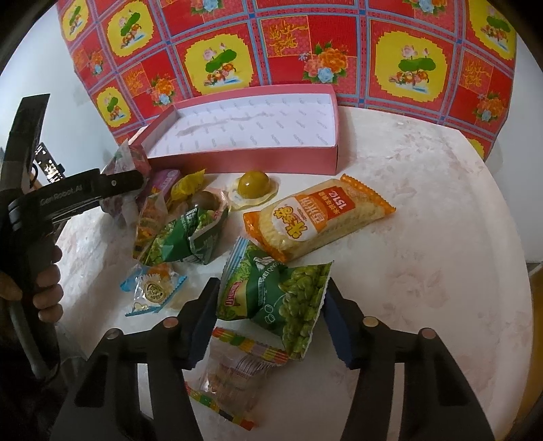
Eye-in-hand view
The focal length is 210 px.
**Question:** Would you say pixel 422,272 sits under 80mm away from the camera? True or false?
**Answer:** false

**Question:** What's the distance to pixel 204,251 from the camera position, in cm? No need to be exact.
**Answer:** 14cm

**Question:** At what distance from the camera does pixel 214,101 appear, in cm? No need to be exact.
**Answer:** 30cm

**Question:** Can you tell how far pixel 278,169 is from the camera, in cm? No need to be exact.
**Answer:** 19cm

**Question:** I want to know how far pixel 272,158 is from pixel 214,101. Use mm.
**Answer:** 217mm

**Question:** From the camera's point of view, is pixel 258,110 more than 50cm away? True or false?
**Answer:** false

